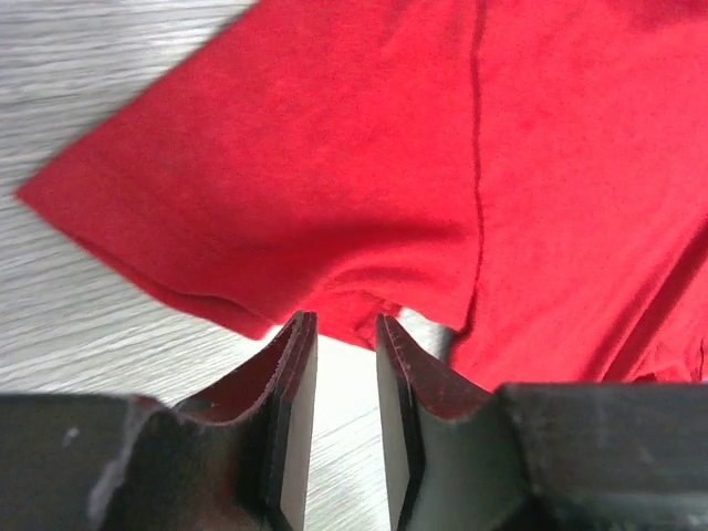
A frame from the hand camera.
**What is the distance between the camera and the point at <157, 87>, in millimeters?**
Close to 132mm.

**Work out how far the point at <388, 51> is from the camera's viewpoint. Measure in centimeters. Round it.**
It's 17cm away.

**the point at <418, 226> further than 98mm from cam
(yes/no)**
yes

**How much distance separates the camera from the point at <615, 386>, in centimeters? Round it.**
4cm or so.

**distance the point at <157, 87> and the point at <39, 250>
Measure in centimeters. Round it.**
Best guess: 6cm.

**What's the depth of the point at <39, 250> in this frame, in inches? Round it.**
Roughly 5in from the viewpoint.

